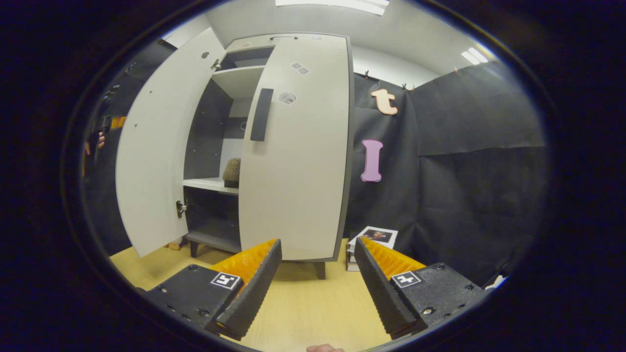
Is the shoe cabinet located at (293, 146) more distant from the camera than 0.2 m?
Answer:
yes
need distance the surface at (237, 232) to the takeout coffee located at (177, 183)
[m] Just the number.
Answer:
not visible
